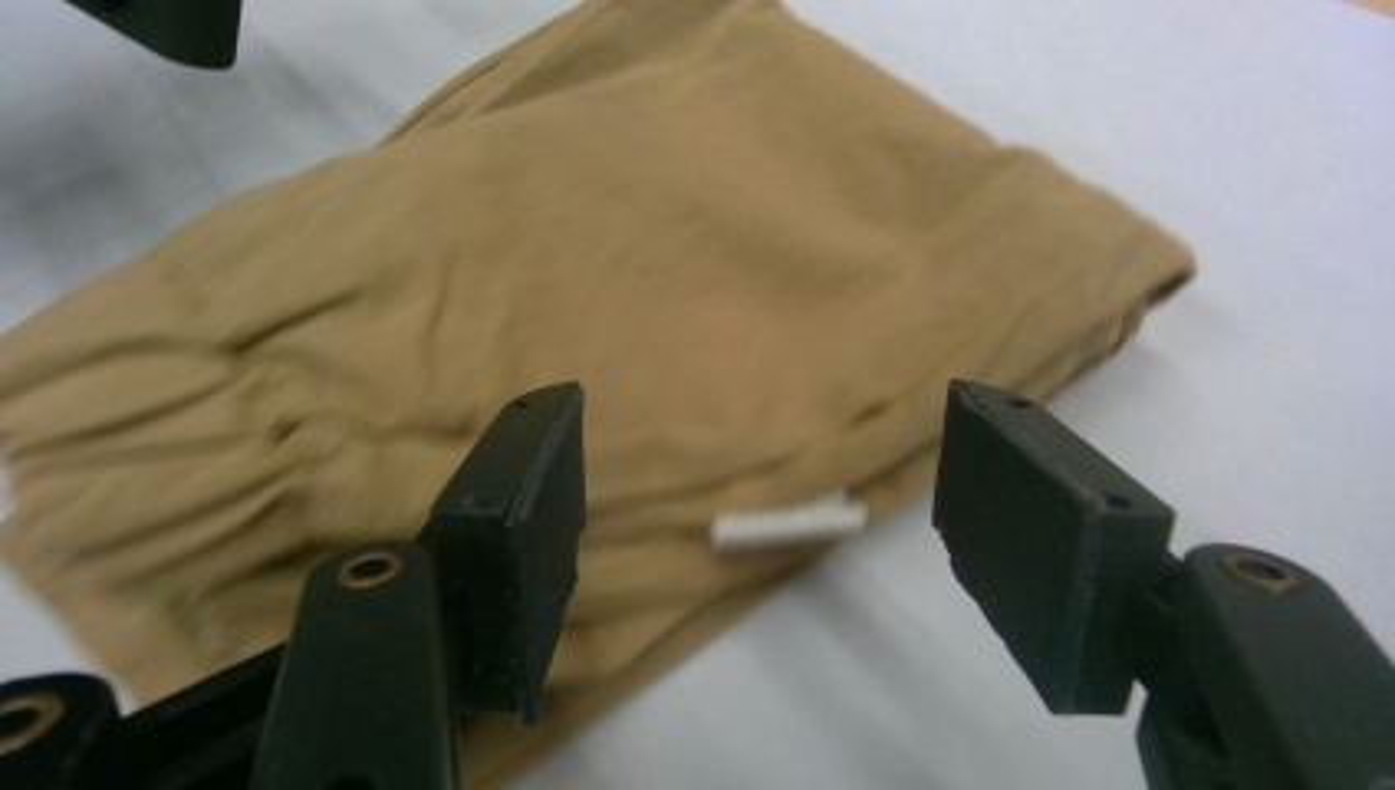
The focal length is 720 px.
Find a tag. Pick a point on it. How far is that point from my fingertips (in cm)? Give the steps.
Where the fingertips would meet: pixel (752, 435), depth: about 11.2 cm
Tag: pixel (787, 525), depth: about 14.6 cm
Forward = object depth - fingertip depth = 14.6 - 11.2 = 3.4 cm
Right of the fingertips: about 1.0 cm
Down from the fingertips: about 2.0 cm
Straight-line distance = sqrt(forward^2 + right^2 + down^2) = sqrt(3.4^2 + 1.0^2 + 2.0^2) = 4.1 cm
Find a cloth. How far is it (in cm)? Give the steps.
Location: (626, 248)
Edges: (105, 663), (920, 94)
Span in the image = sqrt((920 - 105)^2 + (663 - 94)^2) = 994 px
Actual span: about 23.3 cm
Distance from the camera = focal length * actual span / span in the image = 720 * 23.3 / 994 = 16.9 cm
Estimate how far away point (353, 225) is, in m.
0.193
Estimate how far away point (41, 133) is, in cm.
26.3
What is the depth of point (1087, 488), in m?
0.070
